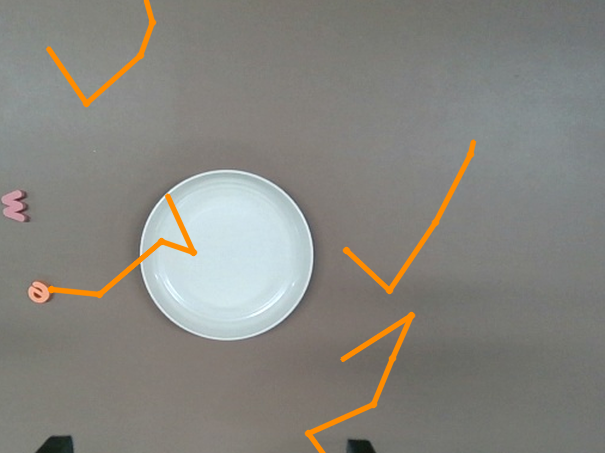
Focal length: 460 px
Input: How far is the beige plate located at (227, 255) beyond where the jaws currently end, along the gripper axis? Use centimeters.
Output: 39.5 cm
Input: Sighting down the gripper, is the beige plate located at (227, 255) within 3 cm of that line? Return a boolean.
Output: False
